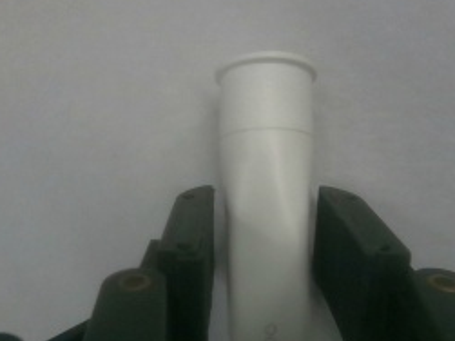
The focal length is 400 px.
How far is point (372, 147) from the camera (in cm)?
11.4
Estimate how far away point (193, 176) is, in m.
0.117
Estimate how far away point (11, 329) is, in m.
0.116
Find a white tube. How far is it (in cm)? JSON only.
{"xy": [267, 236], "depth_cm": 9.0}
